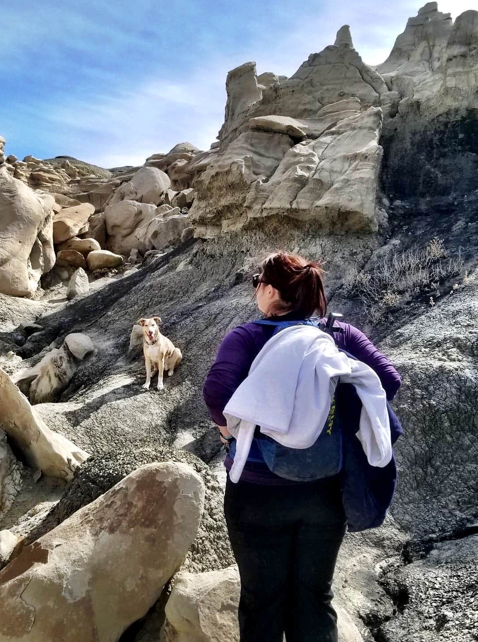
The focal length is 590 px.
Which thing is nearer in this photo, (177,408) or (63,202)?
(177,408)

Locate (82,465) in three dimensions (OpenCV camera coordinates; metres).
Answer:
(-1.17, 1.08, 4.42)

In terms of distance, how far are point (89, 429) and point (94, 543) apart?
9.32 ft

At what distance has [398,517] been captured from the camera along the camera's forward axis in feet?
14.0

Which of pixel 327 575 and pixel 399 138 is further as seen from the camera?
pixel 399 138

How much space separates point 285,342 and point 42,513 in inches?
128

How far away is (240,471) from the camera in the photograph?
6.57ft

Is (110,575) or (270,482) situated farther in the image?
(110,575)

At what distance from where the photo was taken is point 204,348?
7528mm

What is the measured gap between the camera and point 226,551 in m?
3.58

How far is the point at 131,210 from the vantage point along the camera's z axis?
677 inches

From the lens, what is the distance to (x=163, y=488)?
10.9 ft

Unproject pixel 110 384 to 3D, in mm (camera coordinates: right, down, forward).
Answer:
(-1565, 774, 7187)

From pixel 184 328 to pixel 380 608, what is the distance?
17.3 feet

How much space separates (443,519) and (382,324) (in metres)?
2.77

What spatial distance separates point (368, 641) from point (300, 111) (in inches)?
425

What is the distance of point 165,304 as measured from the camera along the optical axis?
9564 millimetres

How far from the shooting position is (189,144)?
29.1 m

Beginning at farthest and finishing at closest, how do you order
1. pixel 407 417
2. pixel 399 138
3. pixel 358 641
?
pixel 399 138
pixel 407 417
pixel 358 641

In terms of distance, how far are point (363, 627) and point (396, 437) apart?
62.2 inches

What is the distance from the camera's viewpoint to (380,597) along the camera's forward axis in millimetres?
3547

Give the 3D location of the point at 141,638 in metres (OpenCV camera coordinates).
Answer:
(-0.52, 1.68, 3.16)

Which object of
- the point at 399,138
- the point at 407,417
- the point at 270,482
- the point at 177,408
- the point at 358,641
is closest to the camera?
the point at 270,482
